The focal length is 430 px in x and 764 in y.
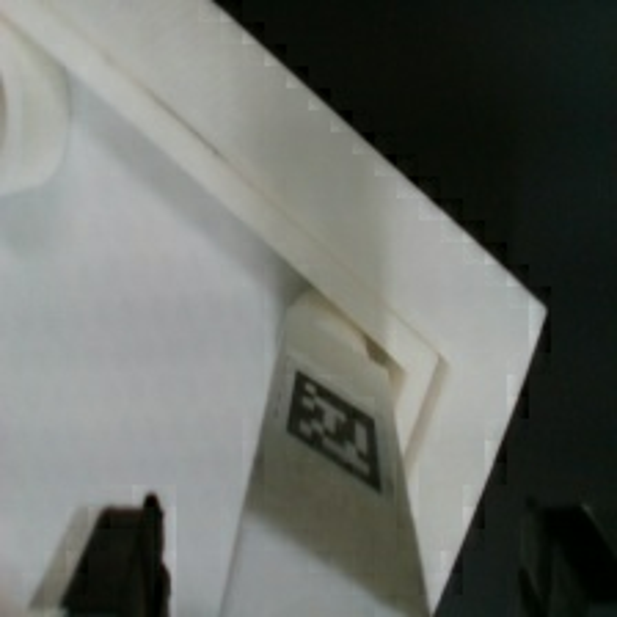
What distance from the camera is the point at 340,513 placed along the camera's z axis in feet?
0.246

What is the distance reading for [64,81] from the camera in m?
0.143

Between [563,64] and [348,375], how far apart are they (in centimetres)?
9.4

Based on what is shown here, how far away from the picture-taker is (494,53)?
143mm

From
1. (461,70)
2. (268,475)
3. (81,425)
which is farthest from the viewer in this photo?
(81,425)

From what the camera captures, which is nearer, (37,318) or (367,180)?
(367,180)

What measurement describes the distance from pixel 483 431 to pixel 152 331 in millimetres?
115

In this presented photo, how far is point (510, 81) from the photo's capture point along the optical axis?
5.65 inches

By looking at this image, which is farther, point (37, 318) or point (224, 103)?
point (37, 318)

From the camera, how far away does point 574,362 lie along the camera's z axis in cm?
15.5

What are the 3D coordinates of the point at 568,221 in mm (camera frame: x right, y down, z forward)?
(87, -16, 149)

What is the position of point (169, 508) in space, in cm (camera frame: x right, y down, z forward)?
(-5.6, 4.5, 16.9)

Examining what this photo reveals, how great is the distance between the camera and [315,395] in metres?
0.101

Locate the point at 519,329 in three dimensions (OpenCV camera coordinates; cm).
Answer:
(6.0, 0.4, 12.8)

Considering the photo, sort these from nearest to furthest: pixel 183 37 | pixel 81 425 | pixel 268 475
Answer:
pixel 268 475, pixel 183 37, pixel 81 425

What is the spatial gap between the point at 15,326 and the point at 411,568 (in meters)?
0.155

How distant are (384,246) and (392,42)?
0.043m

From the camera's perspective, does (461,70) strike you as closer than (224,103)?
No

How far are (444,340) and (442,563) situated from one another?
0.135 ft

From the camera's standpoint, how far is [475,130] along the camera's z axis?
14.6cm

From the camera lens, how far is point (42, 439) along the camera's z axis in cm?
16.7

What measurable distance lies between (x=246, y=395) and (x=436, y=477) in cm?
6.9

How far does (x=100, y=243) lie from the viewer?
156 millimetres
